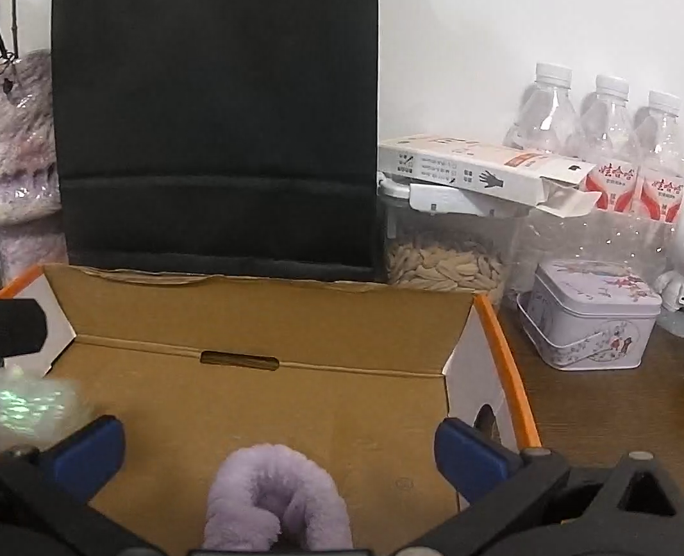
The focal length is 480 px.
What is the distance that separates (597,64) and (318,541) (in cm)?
44.3

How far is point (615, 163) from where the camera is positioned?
14.29 inches

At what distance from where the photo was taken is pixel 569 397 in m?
0.313

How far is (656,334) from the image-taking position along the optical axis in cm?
39.5

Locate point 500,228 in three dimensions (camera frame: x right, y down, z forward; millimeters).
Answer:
(117, -37, 337)

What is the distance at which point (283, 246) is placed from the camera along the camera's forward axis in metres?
0.344

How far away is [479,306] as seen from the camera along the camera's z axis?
289 millimetres

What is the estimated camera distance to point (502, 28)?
14.40 inches

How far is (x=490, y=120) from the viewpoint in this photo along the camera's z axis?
0.406 metres

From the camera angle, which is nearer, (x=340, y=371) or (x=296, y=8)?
(x=296, y=8)

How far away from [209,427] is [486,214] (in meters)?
0.232

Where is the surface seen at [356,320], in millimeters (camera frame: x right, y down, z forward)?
(10, 28, 313)

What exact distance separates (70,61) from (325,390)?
0.310m

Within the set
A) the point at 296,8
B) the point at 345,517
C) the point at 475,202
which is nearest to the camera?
the point at 345,517

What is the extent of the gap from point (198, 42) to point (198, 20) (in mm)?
16

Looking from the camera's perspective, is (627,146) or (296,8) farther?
(627,146)

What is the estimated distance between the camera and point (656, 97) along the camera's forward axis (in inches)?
13.88
